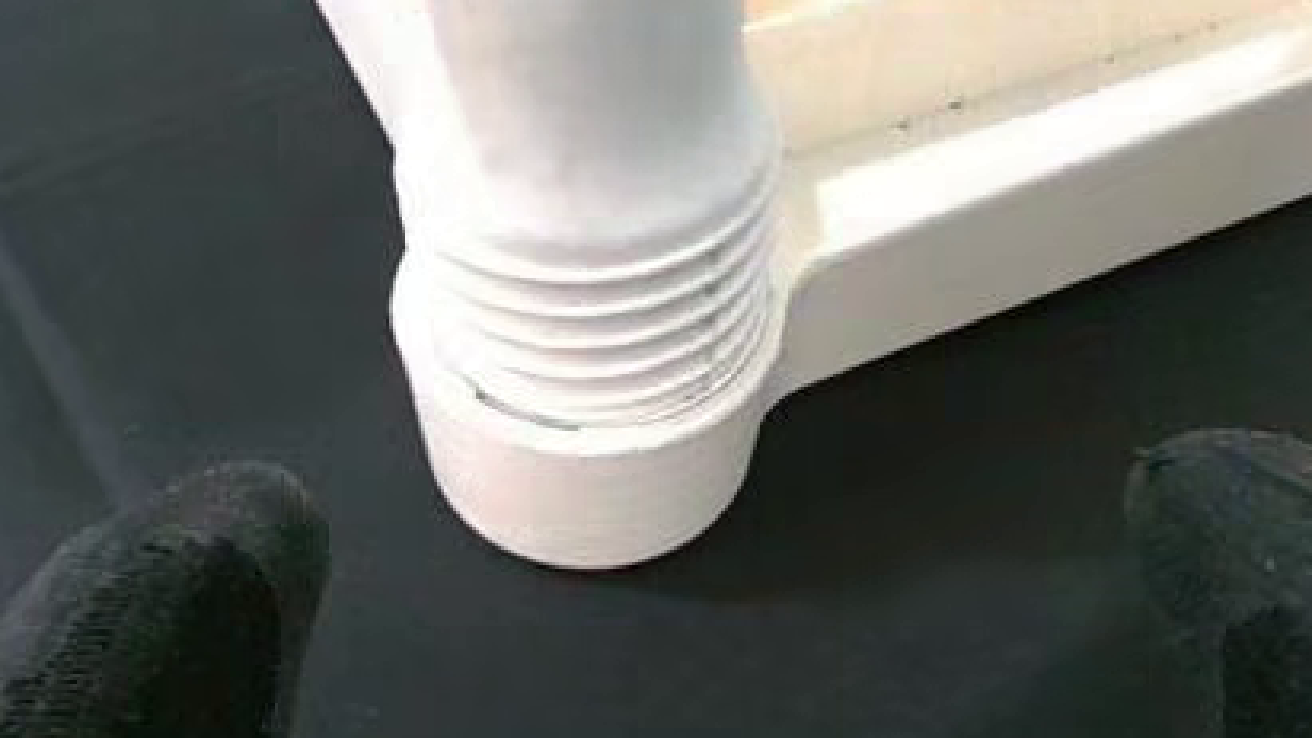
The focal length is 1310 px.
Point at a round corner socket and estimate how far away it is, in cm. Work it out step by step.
Position in the image: (592, 499)
Endpoints: (419, 413), (752, 450)
Span in pixels = √((752 - 419)² + (450 - 413)²) = 335 px
True span ≈ 4.8 cm
Distance from the camera = focal length × true span / span in pixels = 1310 × 4.8 / 335 = 18.8 cm
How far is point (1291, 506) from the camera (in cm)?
8.2
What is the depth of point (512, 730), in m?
0.188
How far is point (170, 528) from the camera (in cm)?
8.1
